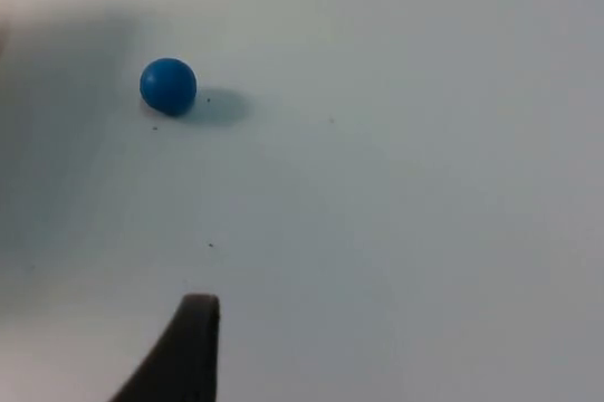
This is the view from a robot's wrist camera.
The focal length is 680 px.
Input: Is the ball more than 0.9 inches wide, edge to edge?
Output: yes
